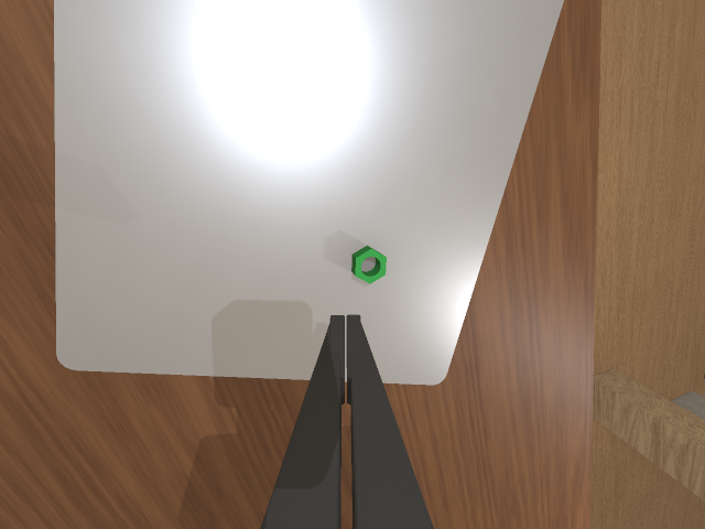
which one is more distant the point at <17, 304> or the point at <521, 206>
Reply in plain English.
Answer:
I'd go with the point at <521, 206>.
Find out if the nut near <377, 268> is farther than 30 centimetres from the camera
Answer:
No
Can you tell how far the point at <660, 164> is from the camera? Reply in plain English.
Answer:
Depth: 129.1 centimetres.
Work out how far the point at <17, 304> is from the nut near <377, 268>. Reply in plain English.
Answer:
About 19.0 centimetres.
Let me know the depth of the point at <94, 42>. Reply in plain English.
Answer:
Around 13.1 centimetres.
